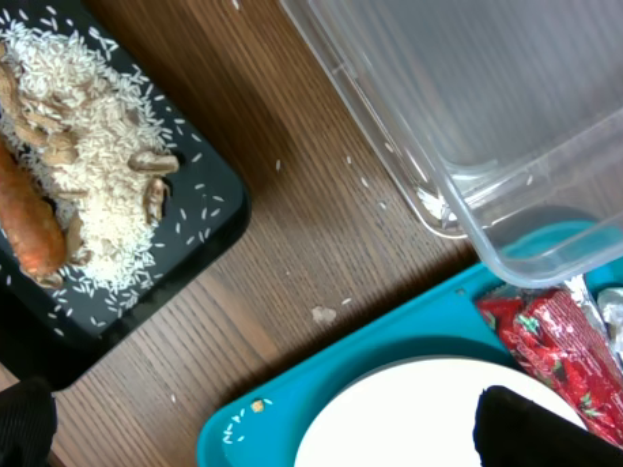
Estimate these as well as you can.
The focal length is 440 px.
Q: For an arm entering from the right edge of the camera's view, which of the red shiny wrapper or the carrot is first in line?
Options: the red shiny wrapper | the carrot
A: the red shiny wrapper
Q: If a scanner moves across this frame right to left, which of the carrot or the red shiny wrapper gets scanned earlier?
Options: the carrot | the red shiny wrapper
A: the red shiny wrapper
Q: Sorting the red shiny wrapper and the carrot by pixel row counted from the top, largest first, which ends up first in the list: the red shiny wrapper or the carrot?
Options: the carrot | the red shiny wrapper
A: the red shiny wrapper
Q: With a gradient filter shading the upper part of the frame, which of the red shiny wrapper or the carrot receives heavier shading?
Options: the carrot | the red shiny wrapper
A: the carrot
